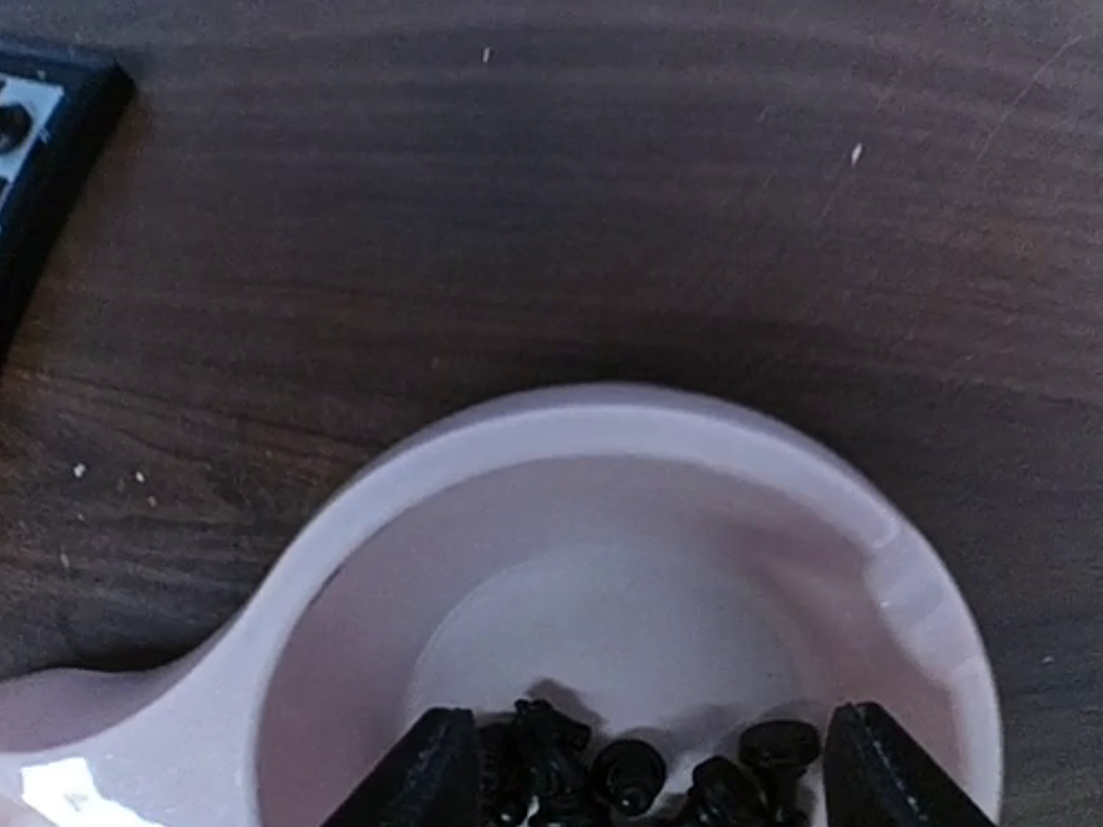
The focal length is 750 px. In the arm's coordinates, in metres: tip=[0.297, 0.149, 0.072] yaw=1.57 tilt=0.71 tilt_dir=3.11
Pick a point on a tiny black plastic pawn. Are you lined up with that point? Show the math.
Tiny black plastic pawn: pixel (627, 770)
Going straight down, the gripper lands at: (645, 684)
Offset right in the image ≈ -0.004 m
Offset up in the image ≈ -0.019 m
Image right, in the arm's axes = (cos(yaw), sin(yaw)) = (cos(1.57), sin(1.57)) = (0.001, 1.000)
Image up, in the arm's axes = (-sin(yaw), cos(yaw)) = (-1.000, 0.001)
Move = offset right * image right + offset up * image up = -0.004 * (0.001, 1.000) + (-0.019) * (-1.000, 0.001) = (0.019, -0.004) m
Target = tip + move = (0.297, 0.149) + (0.019, -0.004) = (0.316, 0.145) m
Length of the move = sqrt(0.019^2 + (-0.004)^2) = 0.019 m
Lined up (within 0.02 m)? 0.019 < 0.02, so yes
